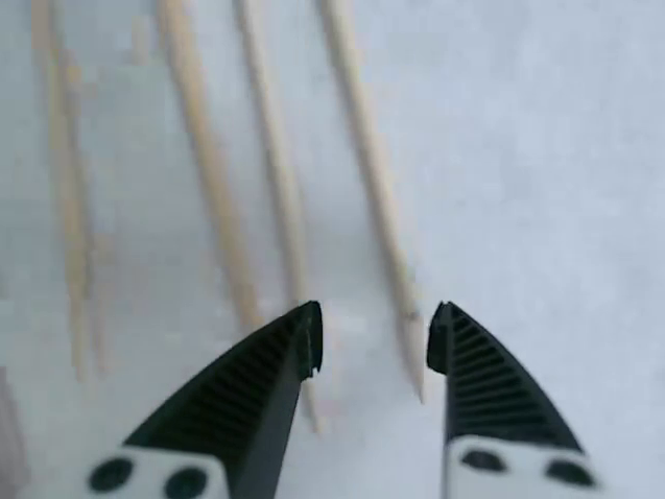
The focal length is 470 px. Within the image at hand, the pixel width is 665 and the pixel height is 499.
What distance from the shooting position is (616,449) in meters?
0.167

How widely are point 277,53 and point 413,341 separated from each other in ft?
0.329

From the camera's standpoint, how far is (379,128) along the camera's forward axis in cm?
13.7

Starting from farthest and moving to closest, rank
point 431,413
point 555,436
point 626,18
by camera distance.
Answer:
point 431,413 > point 626,18 > point 555,436

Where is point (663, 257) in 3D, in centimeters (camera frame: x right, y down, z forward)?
(10.0, 0.2, 14.5)

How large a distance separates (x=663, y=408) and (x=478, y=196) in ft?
0.326

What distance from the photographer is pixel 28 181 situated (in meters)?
0.149

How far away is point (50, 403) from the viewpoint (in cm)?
17.9

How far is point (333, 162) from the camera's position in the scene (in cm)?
14.2

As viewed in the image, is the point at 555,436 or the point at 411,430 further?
the point at 411,430

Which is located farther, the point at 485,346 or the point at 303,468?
the point at 303,468

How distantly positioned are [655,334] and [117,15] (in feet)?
0.621

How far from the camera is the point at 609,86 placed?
13.0 centimetres

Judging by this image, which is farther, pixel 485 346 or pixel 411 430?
pixel 411 430

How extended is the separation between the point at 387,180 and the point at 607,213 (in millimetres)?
65

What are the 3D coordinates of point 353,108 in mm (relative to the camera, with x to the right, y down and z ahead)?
(6, -41, 136)

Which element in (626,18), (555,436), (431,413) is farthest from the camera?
(431,413)

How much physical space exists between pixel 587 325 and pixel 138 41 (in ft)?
0.531

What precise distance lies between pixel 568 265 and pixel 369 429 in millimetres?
89

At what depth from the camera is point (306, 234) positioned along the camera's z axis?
150 millimetres

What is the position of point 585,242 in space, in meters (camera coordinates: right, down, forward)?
(0.077, -0.002, 0.145)

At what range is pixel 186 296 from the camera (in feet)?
0.525

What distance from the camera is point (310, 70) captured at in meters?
0.133
